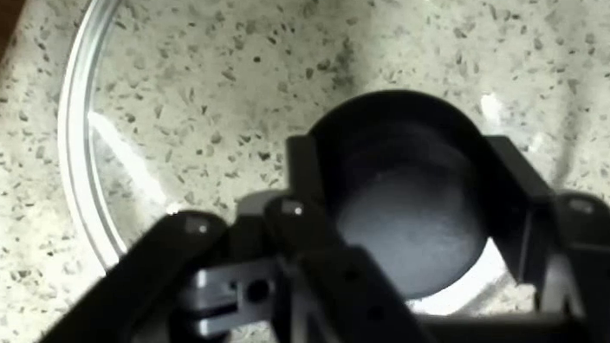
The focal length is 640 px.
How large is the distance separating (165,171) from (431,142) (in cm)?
10.6

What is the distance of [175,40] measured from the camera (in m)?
0.221

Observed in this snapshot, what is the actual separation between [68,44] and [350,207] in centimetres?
12.2

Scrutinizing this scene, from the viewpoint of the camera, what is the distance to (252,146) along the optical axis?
0.231m

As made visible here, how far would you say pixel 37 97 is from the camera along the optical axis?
0.722 feet

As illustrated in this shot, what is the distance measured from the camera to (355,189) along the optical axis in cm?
16.1

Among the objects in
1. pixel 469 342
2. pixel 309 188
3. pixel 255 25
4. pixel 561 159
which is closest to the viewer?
pixel 469 342

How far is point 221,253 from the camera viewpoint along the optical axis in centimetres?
12.1

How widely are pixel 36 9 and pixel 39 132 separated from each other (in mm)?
43

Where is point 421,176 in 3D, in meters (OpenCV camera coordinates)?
(0.029, 0.001, 0.159)

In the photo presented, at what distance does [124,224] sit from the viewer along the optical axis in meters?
0.231

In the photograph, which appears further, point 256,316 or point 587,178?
point 587,178

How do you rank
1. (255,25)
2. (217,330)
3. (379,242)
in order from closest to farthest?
(217,330) → (379,242) → (255,25)

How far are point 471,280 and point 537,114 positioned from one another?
68 mm

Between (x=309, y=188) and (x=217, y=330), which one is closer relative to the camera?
(x=217, y=330)

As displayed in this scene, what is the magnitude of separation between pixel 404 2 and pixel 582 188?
9.9 centimetres

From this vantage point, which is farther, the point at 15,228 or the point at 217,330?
the point at 15,228

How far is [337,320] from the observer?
0.295 feet

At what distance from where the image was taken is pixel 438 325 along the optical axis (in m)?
0.100

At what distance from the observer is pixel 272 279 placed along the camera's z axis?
0.391 feet

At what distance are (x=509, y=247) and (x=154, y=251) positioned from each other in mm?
85

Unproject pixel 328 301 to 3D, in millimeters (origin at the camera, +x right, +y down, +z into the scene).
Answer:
(3, 19, 94)

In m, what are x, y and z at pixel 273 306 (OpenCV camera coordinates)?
(-0.006, 0.025, 0.123)
